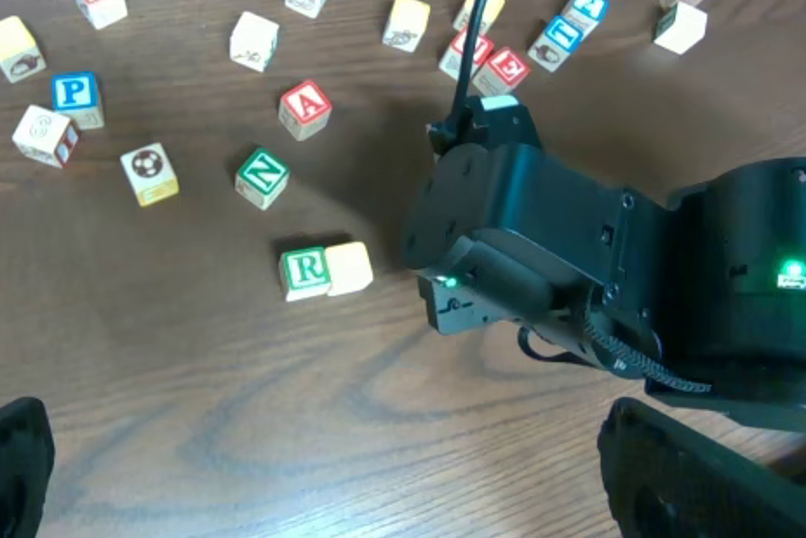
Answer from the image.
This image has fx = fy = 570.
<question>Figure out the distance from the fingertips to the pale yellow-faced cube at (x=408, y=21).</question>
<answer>From the end effector fingertips to the pale yellow-faced cube at (x=408, y=21) it is 0.439 m.</answer>
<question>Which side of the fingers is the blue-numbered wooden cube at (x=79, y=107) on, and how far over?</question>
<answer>Measured sideways from the fingers, the position of the blue-numbered wooden cube at (x=79, y=107) is 0.172 m to the left.</answer>
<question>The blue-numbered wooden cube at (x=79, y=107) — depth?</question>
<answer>By my estimate, the blue-numbered wooden cube at (x=79, y=107) is 0.401 m from the camera.</answer>
